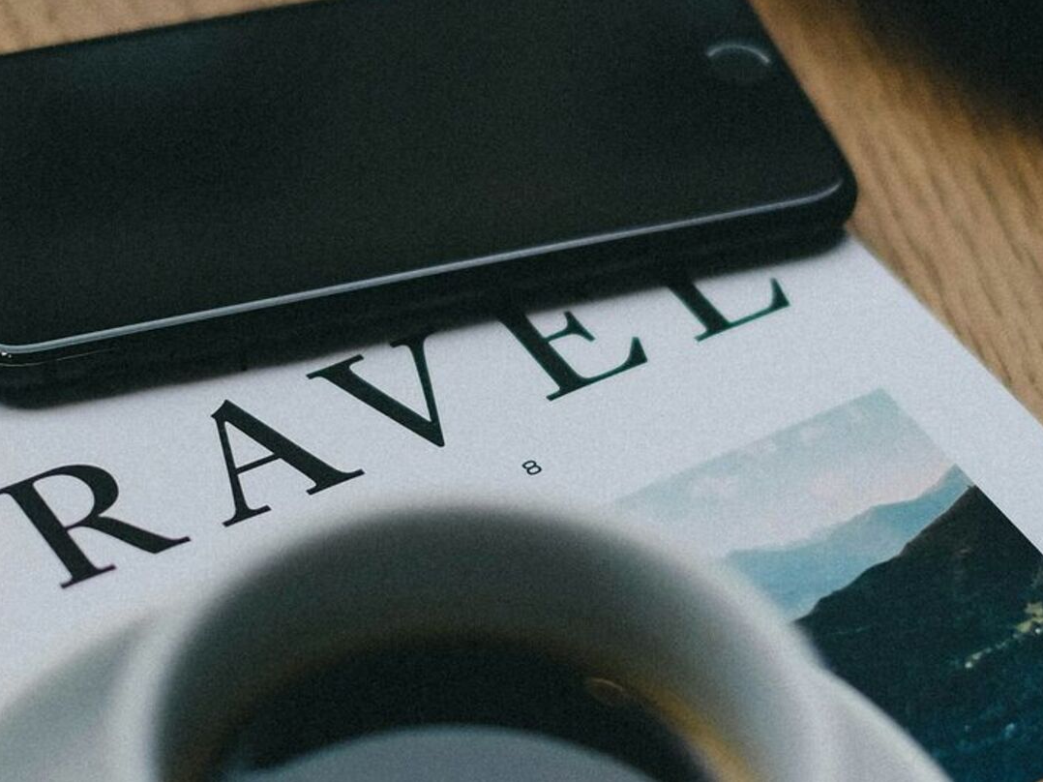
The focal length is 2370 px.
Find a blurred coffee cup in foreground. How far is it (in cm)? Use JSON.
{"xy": [484, 664], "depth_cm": 27.7}
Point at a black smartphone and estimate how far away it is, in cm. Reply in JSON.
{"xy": [345, 164], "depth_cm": 35.4}
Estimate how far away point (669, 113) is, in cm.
36.7
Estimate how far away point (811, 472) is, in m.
0.33
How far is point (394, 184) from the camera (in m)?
0.35
